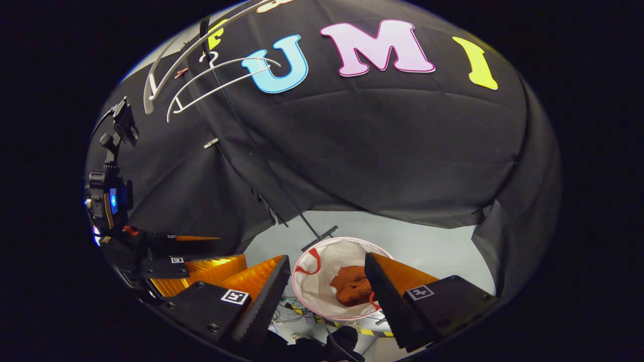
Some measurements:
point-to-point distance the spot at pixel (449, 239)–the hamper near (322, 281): 87 cm
